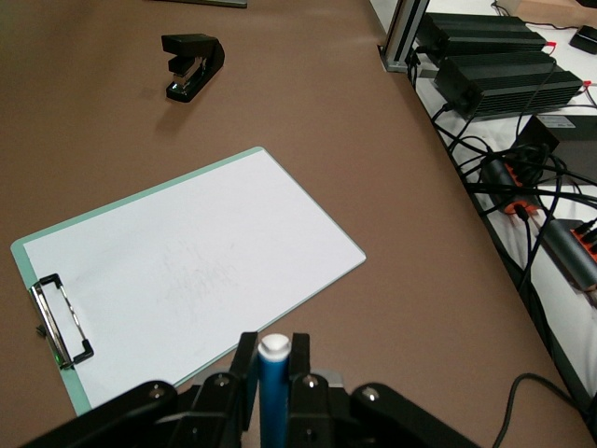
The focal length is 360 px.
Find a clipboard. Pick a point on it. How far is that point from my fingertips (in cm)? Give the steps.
Where the fingertips would meet: at (276, 357), depth ≈ 16.4 cm
Clipboard: at (193, 261), depth ≈ 38.1 cm
Ahead = object depth − fingertip depth = 38.1 − 16.4 = 21.7 cm
Right of the fingertips ≈ -10.2 cm
Down from the fingertips ≈ -2.1 cm
Straight-line distance = √(ahead² + right² + down²) = √(21.7² + (-10.2)² + (-2.1)²) = 24.1 cm
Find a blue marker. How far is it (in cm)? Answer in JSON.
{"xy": [274, 345], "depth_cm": 14.0}
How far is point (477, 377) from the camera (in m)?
0.35
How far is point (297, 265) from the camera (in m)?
0.40
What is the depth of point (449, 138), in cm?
59.7
